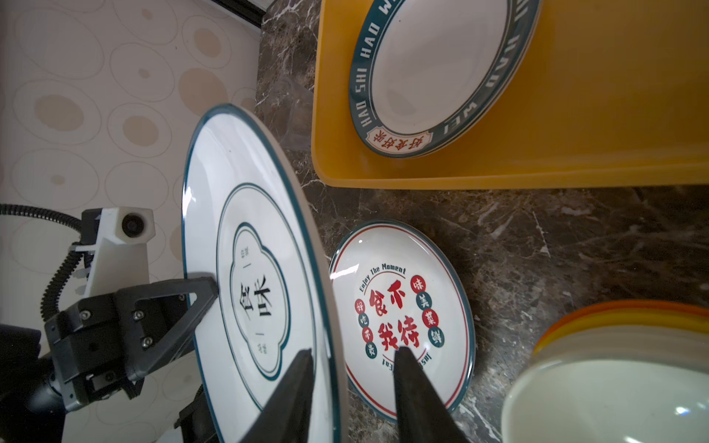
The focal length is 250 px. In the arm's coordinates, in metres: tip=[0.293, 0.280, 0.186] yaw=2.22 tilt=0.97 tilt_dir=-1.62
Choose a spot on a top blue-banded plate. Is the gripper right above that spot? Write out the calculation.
Top blue-banded plate: at (439, 52)
Spot straight below the gripper: (502, 296)
Gap right in the image ≈ -0.040 m
Gap up in the image ≈ 0.219 m
Image right, in the arm's axes = (cos(yaw), sin(yaw)) = (cos(2.22), sin(2.22)) = (-0.605, 0.797)
Image up, in the arm's axes = (-sin(yaw), cos(yaw)) = (-0.797, -0.605)
Move = gap right · image right + gap up · image up = -0.040 · (-0.605, 0.797) + 0.219 · (-0.797, -0.605) = (-0.150, -0.164) m
Target = tip + move = (0.293, 0.280) + (-0.150, -0.164) = (0.143, 0.116) m
Distance to move = √((-0.150)² + (-0.164)²) = 0.222 m
Lined up (within 0.02 m)? 0.222 ≥ 0.02, so no
